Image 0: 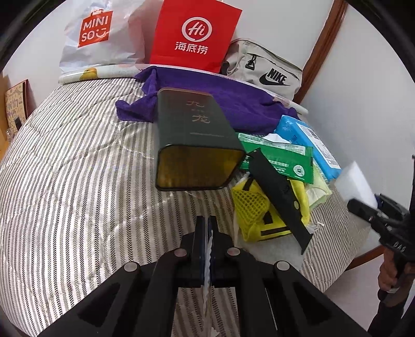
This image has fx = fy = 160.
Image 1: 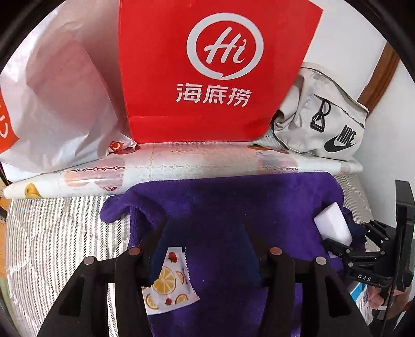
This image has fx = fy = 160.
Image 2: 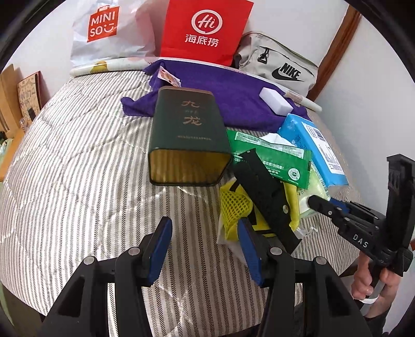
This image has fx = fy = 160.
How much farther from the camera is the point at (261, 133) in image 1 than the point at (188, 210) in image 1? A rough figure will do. 8 centimeters, approximately.
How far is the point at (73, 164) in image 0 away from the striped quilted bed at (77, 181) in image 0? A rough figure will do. That's roughly 3 centimeters.
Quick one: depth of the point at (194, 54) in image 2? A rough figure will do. The camera is 36 centimeters from the point at (194, 54) in image 2.
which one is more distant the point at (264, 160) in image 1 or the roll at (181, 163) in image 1 My answer is the point at (264, 160) in image 1.
